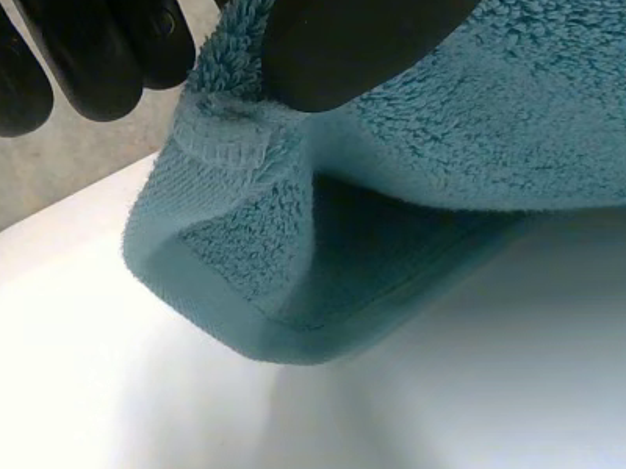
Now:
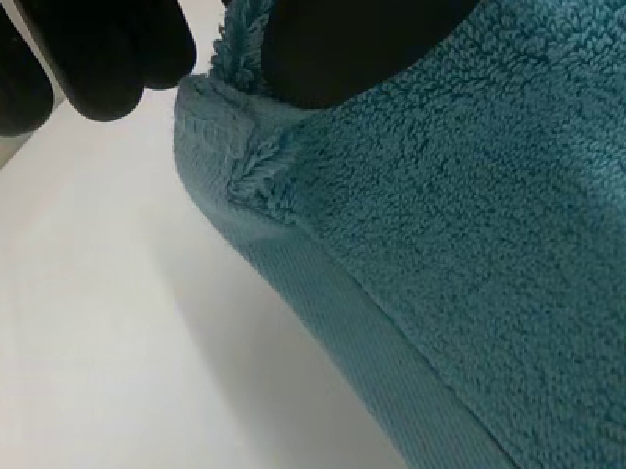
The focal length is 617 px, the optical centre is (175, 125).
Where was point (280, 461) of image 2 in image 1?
out of view
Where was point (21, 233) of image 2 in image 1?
[13, 280]
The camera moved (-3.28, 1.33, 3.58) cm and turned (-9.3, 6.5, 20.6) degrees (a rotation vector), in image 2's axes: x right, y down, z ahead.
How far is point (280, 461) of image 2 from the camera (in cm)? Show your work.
In image 1: out of view, so can't triangulate
Depth by eye ≈ 19.0 cm
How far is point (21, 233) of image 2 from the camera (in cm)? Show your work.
In image 1: (13, 280)
Lens distortion: small
Without the rotation = (13, 280) rotated by (9.3, -6.5, -20.6) degrees = (-8, 241)
Disparity in x = -8 - 21 = -29 px
Pixels from centre = -8 - 175 = -183 px
Depth = (focal length × move right - pixels from centre × move ahead) / disparity = (617 × (-3.28) - (-183) × 3.58) / (-29) = (-2023.76 - (-655.14)) / (-29) = -1368.62 / (-29) = 47.2 cm
